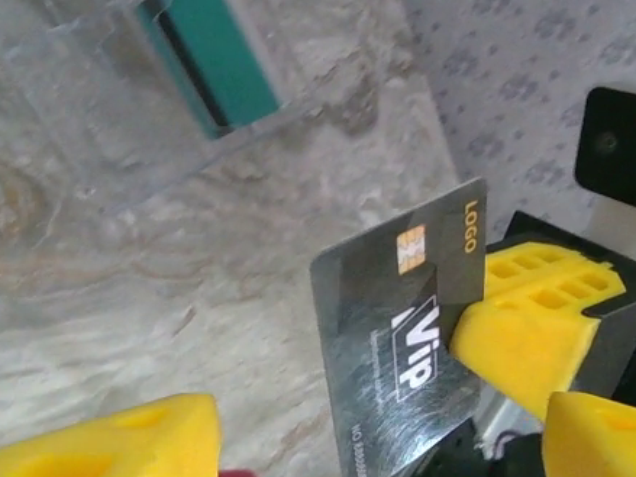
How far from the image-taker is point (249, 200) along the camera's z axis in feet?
1.420

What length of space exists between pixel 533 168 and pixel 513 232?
556mm

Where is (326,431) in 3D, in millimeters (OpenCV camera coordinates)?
(7, 148, 448)

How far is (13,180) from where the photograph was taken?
0.999ft

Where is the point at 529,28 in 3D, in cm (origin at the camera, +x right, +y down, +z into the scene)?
(27.3, -27.2, 70.0)

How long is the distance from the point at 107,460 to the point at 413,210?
8.4cm

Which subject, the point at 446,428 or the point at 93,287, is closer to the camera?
the point at 446,428

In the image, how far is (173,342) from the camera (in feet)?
1.176

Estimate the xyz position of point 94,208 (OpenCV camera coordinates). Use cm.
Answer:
(-12.6, -1.8, 33.6)

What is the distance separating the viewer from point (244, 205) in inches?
16.78

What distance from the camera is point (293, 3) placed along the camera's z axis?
526mm

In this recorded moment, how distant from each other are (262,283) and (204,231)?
6.1cm

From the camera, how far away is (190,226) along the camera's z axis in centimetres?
38.6

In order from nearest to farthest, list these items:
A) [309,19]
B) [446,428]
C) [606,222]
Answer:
1. [446,428]
2. [606,222]
3. [309,19]

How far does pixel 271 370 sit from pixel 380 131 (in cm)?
29.7

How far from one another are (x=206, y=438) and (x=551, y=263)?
0.137 meters

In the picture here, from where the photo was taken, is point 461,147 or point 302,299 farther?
point 461,147

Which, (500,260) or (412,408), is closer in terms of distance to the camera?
(412,408)

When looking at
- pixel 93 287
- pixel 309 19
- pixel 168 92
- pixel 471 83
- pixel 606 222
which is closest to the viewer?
pixel 606 222

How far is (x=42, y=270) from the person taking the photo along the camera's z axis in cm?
30.7

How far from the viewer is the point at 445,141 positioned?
2.409ft

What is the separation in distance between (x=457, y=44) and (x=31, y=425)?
2.213 ft

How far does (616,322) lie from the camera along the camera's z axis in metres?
0.160
